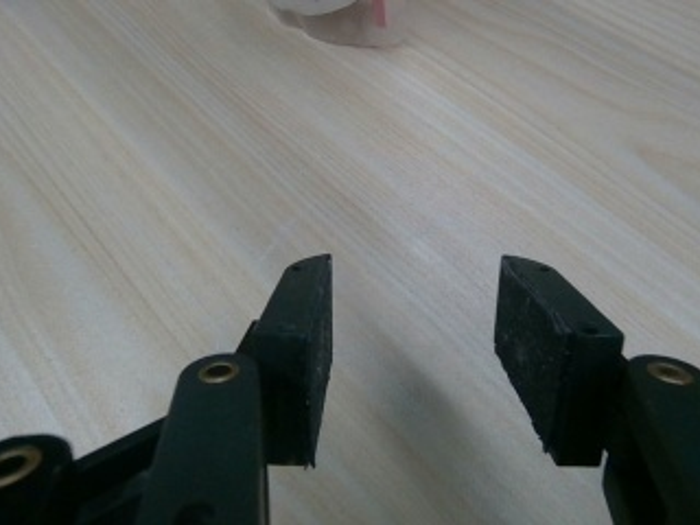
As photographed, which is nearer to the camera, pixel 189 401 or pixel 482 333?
pixel 189 401

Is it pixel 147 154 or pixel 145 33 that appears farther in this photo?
pixel 145 33

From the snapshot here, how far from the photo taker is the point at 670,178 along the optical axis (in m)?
0.16

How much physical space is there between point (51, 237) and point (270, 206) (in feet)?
0.24

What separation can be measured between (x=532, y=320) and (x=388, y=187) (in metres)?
0.09

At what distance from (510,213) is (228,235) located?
9.4 cm

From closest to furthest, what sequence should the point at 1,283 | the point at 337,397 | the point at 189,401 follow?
the point at 189,401 → the point at 337,397 → the point at 1,283

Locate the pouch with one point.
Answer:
[344,18]

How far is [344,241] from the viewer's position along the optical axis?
0.15 meters

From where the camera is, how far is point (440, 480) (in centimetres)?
12.0

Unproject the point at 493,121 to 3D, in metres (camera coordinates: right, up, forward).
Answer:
(0.055, 0.054, 0.178)

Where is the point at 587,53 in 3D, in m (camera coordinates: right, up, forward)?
(0.101, 0.089, 0.195)

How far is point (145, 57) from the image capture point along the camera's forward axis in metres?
0.20

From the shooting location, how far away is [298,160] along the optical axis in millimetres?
173

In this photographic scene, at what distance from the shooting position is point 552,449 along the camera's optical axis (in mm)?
74

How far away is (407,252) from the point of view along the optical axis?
152 millimetres

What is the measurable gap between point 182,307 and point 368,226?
63 mm

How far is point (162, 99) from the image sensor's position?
192mm
